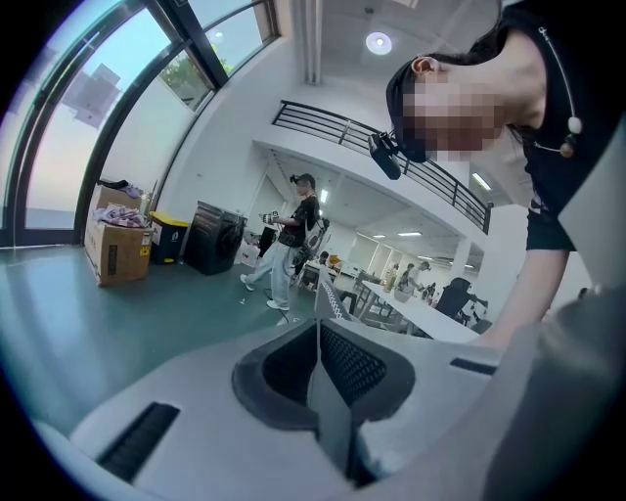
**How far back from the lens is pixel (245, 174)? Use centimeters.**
277.3 cm

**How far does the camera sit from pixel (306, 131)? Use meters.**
2.591 m

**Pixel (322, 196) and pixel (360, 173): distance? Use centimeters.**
176.5 cm

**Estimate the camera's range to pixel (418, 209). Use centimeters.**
263.8 cm

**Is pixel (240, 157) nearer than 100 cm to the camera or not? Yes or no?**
No

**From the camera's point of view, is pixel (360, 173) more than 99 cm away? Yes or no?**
Yes

